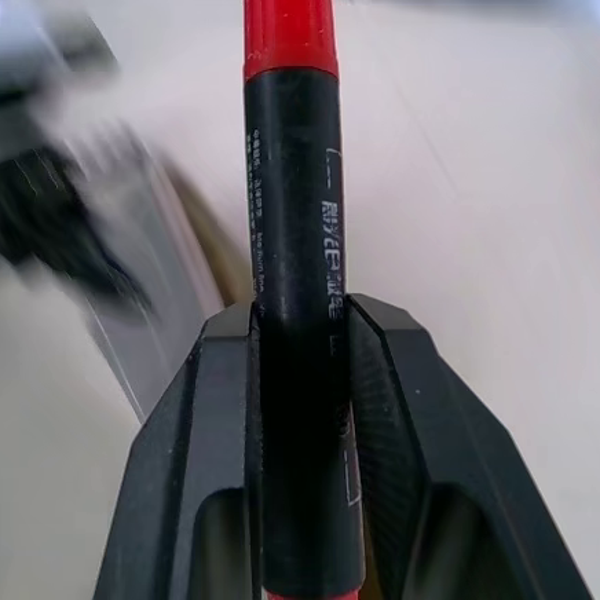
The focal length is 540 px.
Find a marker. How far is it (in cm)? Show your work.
Pixel: (295, 271)
Opposite edges: (253, 271), (344, 268)
Span in the image = √((344 - 253)² + (271 - 268)²) = 91 px
Physical span ≈ 1.6 cm
Distance = focal length × physical span / span in the image = 540 × 1.6 / 91 = 9.5 cm
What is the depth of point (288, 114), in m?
0.092
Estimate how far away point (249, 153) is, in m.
0.098
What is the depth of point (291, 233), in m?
0.091
